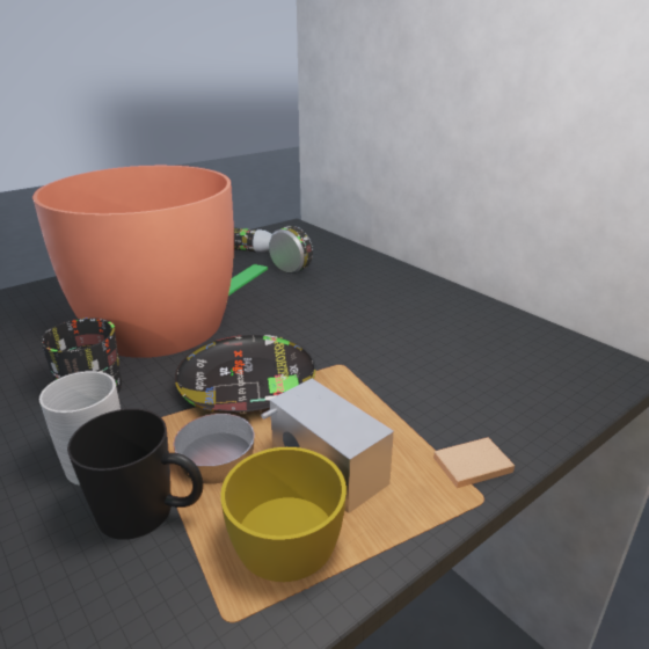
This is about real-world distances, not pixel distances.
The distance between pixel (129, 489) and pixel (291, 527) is 148mm.
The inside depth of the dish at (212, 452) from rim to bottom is 24mm.
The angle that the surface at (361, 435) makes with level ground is 0 degrees.
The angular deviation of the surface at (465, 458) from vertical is 90 degrees.
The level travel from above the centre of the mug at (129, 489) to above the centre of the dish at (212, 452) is 99mm.
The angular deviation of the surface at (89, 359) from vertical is 4 degrees.
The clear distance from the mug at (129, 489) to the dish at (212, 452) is 19mm.
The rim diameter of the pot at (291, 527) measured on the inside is 100mm.
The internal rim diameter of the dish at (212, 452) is 82mm.
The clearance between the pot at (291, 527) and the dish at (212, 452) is 40mm.
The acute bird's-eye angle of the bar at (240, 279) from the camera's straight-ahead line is 26 degrees.
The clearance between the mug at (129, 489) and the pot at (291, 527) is 23mm.
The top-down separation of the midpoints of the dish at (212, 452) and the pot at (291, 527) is 134mm.
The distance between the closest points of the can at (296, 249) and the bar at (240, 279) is 16mm.
